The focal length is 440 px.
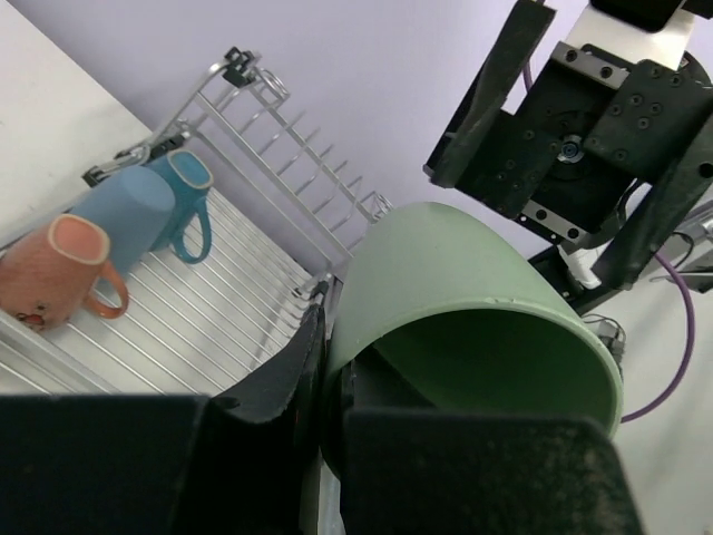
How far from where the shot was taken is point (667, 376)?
43.41 inches

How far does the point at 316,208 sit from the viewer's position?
80.1cm

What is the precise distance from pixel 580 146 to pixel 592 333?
0.180m

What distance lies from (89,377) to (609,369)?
13.19 inches

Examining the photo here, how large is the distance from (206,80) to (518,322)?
41.1 centimetres

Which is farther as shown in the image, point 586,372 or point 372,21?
point 372,21

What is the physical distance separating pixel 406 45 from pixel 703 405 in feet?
3.966

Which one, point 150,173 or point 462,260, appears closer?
point 462,260

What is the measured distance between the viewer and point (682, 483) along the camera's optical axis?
1.315m

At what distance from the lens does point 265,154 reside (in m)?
0.763

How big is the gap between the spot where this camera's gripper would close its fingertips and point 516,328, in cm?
6.4

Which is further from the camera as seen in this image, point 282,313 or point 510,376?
point 282,313

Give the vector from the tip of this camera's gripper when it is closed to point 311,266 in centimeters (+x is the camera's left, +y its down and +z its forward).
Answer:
(7.8, -2.4, 69.1)

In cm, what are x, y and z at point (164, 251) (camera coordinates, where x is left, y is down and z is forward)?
(25.1, -2.5, 57.3)

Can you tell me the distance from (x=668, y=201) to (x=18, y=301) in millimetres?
413

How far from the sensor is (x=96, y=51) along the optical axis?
689mm

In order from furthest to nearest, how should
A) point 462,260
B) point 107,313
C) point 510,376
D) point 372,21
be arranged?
1. point 372,21
2. point 107,313
3. point 510,376
4. point 462,260

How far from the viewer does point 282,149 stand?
2.488ft

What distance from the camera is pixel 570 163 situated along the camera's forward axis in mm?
245

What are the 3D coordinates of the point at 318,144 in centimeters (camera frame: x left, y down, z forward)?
(6.4, -21.8, 75.3)

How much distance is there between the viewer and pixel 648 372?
3.608 ft

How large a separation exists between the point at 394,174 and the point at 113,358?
0.531 m

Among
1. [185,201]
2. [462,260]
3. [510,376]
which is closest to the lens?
[462,260]

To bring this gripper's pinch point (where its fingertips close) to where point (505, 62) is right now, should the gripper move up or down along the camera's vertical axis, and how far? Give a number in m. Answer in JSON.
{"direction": "up", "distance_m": 0.120}

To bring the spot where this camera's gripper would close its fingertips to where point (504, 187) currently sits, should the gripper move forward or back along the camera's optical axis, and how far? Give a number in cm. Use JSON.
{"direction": "forward", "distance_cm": 9.7}

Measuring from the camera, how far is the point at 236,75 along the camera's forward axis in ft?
1.514

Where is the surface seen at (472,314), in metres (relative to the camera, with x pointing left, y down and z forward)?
(-0.047, 0.018, 0.175)
